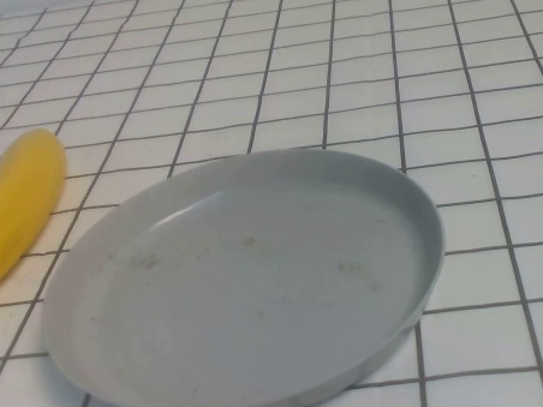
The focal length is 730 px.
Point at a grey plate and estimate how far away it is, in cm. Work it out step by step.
Location: (251, 286)
Edge pixels: (53, 357), (439, 221)
Apparent span = √((439 − 53)² + (357 − 221)²) = 409 px
Real span ≈ 18.7 cm
Distance = focal length × real span / apparent span = 730 × 18.7 / 409 = 33.4 cm
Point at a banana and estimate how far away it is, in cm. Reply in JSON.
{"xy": [31, 166], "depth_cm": 43.2}
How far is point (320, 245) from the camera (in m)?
0.374
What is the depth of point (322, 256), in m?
0.367
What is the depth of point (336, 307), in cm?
33.8
